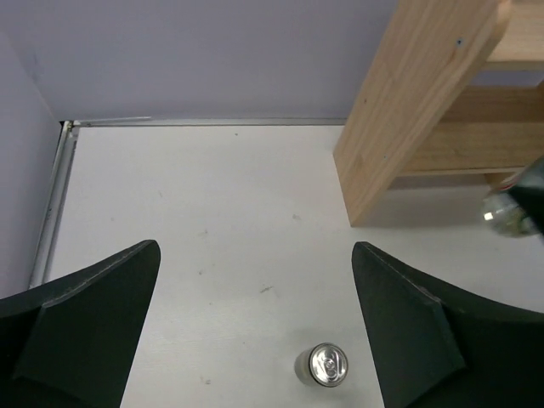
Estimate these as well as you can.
Give me the depth of the spot at pixel <174, 297>. A rough figure will do. Use a full sentence.
The spot at pixel <174, 297> appears at a camera distance of 62 centimeters.
how far away is the spot at pixel <425, 320> from the camera in this shot
A rough figure will do. Use a full sentence.
The camera is separated from the spot at pixel <425, 320> by 8 centimeters.
What is the direct line distance between the spot at pixel <174, 297> and the spot at pixel <366, 103>? A rough figure will do. Use a full sentence.
Measured in 3D, the distance from the spot at pixel <174, 297> to the spot at pixel <366, 103> is 50 centimeters.
More than 40 centimeters between the camera and the spot at pixel <366, 103>? (Y/N)
Y
Please identify which of the spot at pixel <414, 185> and the spot at pixel <280, 261> is nearest the camera. Use a full sentence.
In the comparison between the spot at pixel <414, 185> and the spot at pixel <280, 261>, the closer to the camera is the spot at pixel <280, 261>.
How far back from the lens is the spot at pixel <267, 20>? A rough figure will do. Use a full sentence.
The spot at pixel <267, 20> has a depth from the camera of 62 centimeters.
